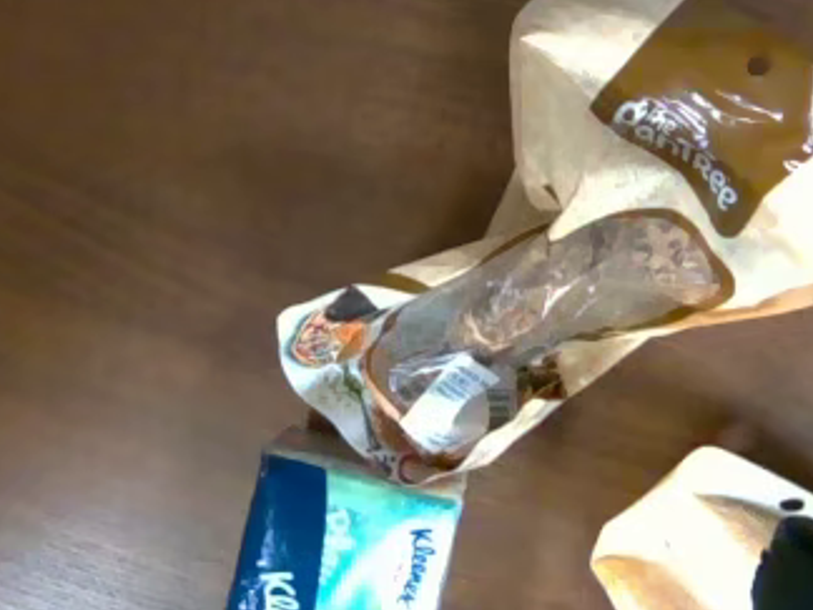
1. How far is the fingertip position from the Kleenex tissue pack? In m, please. A rough figure will do.
The gap is 0.21 meters.
2. How close are the fingertips to the beige snack bag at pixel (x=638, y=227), distance-wise? In m, please. A rough figure will do.
My estimate: 0.20 meters.
